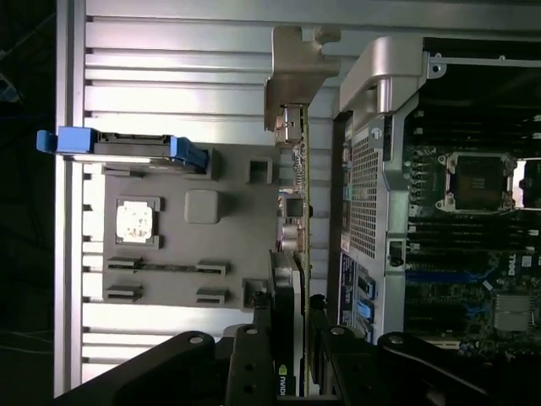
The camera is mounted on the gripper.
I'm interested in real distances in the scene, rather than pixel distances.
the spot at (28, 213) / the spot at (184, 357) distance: 146 cm
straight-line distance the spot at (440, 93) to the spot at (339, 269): 23 cm
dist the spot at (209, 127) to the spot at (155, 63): 11 cm
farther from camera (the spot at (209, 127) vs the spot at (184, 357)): the spot at (209, 127)
